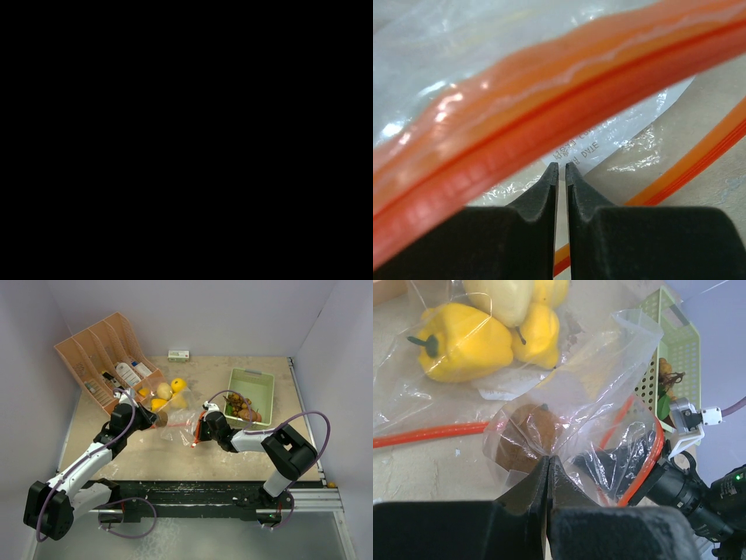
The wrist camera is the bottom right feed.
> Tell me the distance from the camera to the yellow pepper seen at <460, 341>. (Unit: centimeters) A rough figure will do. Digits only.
20
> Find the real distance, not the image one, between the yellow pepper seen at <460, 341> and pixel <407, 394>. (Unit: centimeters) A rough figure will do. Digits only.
8
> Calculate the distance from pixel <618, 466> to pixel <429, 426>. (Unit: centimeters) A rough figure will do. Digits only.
20
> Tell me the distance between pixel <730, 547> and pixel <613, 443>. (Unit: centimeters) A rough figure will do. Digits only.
20
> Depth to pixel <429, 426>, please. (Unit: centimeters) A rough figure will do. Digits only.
24
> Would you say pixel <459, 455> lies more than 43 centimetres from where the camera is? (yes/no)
No
